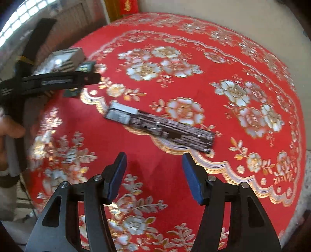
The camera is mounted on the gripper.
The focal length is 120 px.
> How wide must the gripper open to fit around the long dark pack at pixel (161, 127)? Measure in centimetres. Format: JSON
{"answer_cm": 2.3}
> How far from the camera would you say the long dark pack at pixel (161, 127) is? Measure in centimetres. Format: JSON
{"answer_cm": 13.8}
